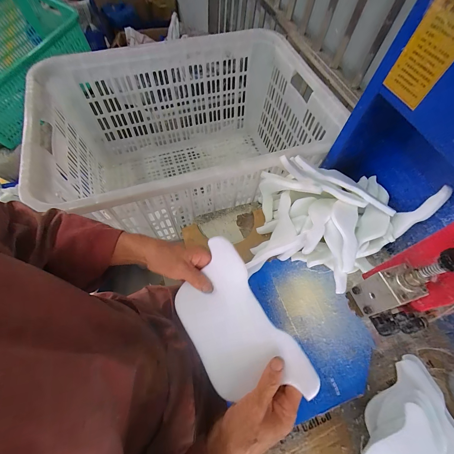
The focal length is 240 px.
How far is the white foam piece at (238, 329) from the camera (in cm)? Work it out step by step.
Endpoints: (208, 240), (313, 398)
Actual size ~ 26.9 cm
Apparent size = sqrt((313 - 208)**2 + (398 - 240)**2) = 190 px
Depth = focal length * actual size / apparent size = 240 * 26.9 / 190 = 34.0 cm
